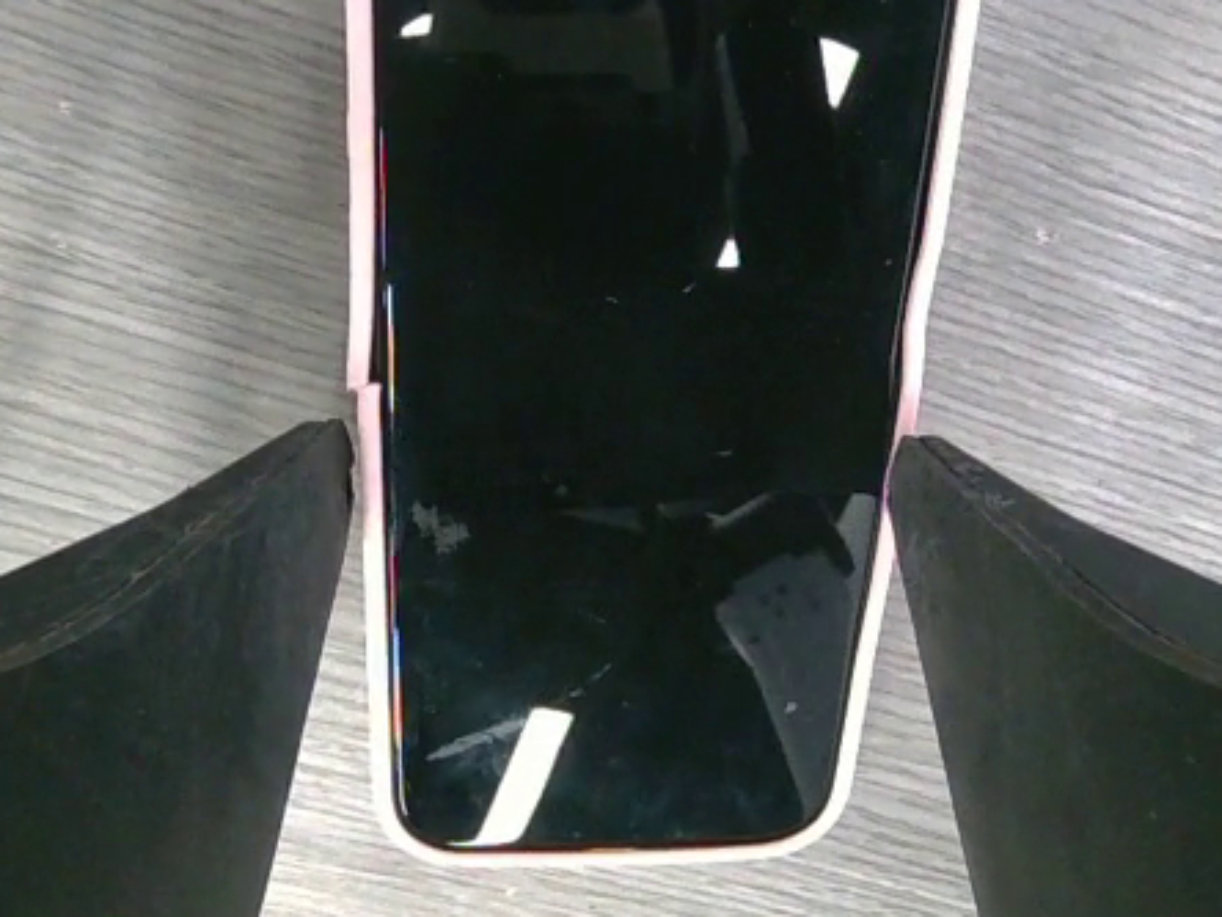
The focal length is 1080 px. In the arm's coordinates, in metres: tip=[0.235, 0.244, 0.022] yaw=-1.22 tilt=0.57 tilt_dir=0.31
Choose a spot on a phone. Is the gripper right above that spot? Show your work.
Phone: pixel (645, 334)
Spot straight below the gripper: (614, 462)
Gap right in the picture ≈ 0.004 m
Gap up in the picture ≈ 0.019 m
Picture right, in the arm's axes = (cos(yaw), sin(yaw)) = (cos(-1.22), sin(-1.22)) = (0.344, -0.939)
Picture up, in the arm's axes = (-sin(yaw), cos(yaw)) = (0.939, 0.344)
Move = gap right * picture right + gap up * picture up = 0.004 * (0.344, -0.939) + 0.019 * (0.939, 0.344) = (0.019, 0.003) m
Target = tip + move = (0.235, 0.244) + (0.019, 0.003) = (0.254, 0.247) m
Distance to move = sqrt(0.019^2 + 0.003^2) = 0.019 m
Lined up (within 0.02 m)? 0.019 < 0.02, so yes
